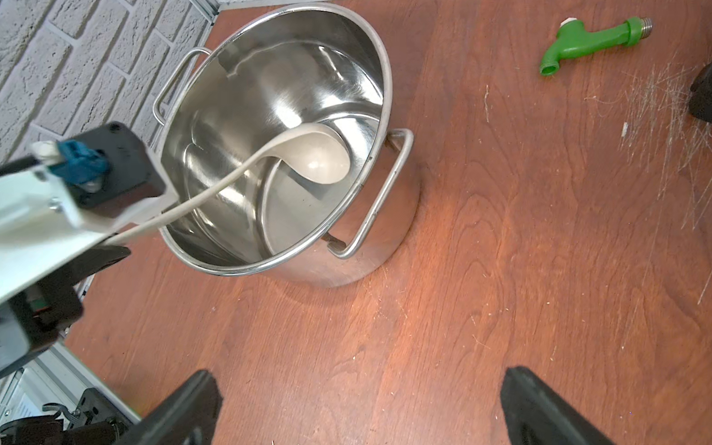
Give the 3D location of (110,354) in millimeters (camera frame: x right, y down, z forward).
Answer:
(-394, 197, 507)

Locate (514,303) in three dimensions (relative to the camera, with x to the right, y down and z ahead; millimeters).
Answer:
(164, 77, 315)

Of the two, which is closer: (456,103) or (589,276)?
(589,276)

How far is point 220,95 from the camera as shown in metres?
0.404

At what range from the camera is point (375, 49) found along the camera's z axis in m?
0.263

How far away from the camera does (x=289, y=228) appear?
0.441 meters

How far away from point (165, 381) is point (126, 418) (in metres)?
0.075

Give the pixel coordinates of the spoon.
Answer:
(318, 162)

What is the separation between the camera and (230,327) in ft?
1.439

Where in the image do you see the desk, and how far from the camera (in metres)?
(506,228), 0.338 metres

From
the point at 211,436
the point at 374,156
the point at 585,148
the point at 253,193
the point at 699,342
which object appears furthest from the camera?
the point at 253,193

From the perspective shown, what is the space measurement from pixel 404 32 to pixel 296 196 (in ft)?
0.968

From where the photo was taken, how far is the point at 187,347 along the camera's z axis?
1.499 feet

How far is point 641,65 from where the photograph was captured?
0.331 metres

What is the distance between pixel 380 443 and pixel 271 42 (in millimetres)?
448

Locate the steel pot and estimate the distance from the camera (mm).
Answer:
[357, 271], 355 mm

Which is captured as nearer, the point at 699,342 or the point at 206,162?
the point at 699,342

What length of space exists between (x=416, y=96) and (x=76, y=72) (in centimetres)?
61.5

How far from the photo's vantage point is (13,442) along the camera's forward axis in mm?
334

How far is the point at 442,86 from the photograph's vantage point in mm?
420
